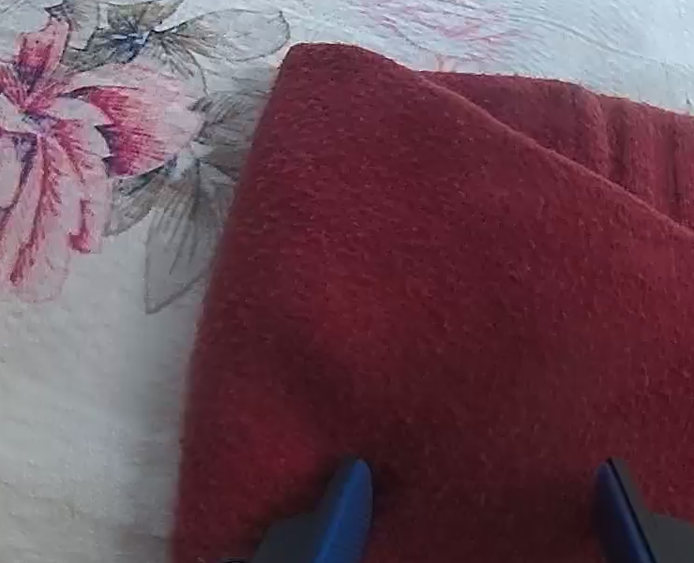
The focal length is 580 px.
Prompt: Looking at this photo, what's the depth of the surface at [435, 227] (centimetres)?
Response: about 13.7 cm

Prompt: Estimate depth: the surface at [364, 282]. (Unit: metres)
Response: about 0.126 m

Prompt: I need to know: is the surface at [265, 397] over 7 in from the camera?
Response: no

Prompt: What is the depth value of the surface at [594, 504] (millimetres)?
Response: about 102 mm

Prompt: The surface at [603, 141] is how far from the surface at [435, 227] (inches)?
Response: about 3.1 in

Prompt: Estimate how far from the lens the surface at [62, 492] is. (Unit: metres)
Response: about 0.108 m

